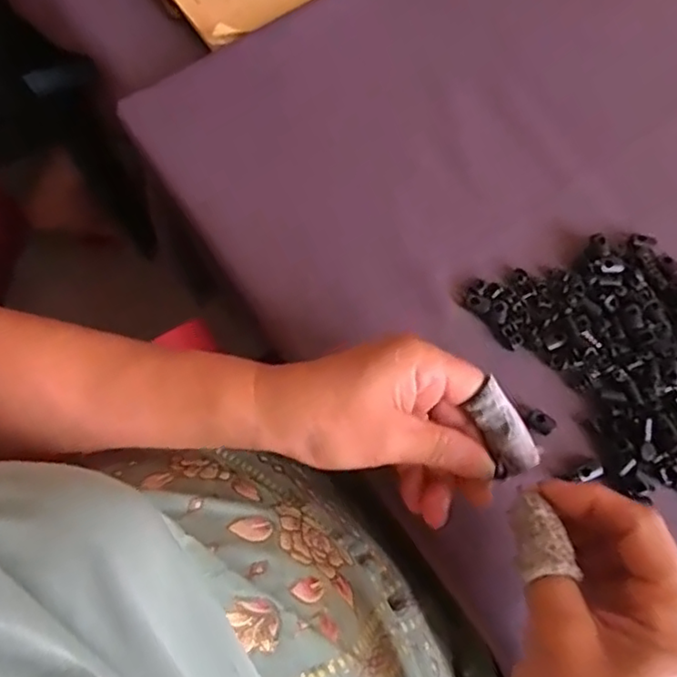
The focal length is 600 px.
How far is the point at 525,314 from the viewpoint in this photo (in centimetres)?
37.7

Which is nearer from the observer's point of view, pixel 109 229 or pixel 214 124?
pixel 214 124

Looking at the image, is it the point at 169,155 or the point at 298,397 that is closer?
the point at 298,397

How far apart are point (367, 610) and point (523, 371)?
0.17 metres

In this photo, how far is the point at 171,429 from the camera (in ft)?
1.00

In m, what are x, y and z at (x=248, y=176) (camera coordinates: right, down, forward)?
(-0.076, -0.134, 0.502)

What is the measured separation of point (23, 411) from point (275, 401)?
139mm

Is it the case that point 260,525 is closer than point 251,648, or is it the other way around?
point 251,648

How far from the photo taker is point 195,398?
0.29 meters

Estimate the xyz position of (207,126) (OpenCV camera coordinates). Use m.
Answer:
(-0.104, -0.167, 0.474)

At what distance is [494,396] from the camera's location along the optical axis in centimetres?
30.1

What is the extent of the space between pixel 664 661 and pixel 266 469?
231mm

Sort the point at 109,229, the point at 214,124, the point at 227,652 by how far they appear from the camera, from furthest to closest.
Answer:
the point at 109,229
the point at 214,124
the point at 227,652

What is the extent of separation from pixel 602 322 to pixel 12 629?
0.34 m

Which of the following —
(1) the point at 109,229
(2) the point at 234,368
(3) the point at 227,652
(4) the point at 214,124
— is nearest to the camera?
(3) the point at 227,652

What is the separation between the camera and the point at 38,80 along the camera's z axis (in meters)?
0.71

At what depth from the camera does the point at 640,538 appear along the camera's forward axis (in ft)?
0.82

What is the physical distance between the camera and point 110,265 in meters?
0.98

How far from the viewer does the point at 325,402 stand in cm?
28.5

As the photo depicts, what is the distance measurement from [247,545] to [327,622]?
0.05m

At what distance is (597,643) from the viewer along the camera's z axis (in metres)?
0.24

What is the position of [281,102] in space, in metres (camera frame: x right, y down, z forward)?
(-0.046, -0.186, 0.476)

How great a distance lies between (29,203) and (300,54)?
567 millimetres
